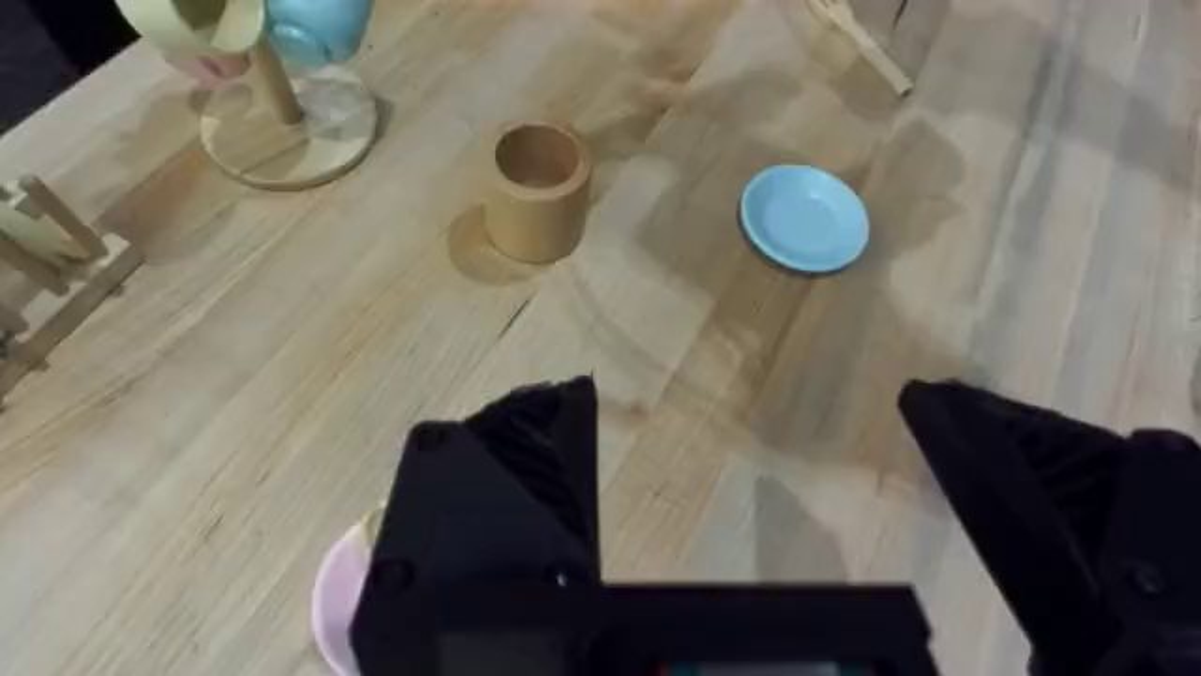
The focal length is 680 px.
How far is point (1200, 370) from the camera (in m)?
0.402
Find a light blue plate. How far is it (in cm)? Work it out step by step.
Pixel: (802, 209)
Edges: (742, 218), (867, 218)
Size in pixels = 867 − 742 = 125 px
True size ≈ 7.9 cm
Depth = focal length × true size ÷ size in pixels = 680 × 7.9 ÷ 125 = 43.0 cm
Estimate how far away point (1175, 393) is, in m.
0.393
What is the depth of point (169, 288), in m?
0.362
